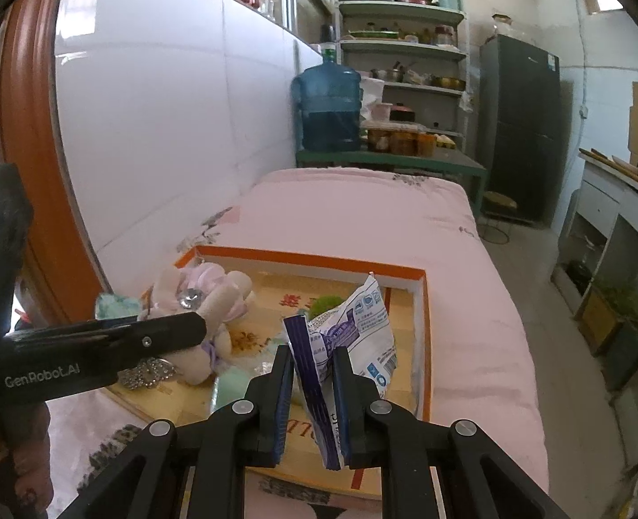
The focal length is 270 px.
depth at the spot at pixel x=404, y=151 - 1042 mm
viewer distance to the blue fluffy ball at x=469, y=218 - not visible
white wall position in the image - x=164, y=133
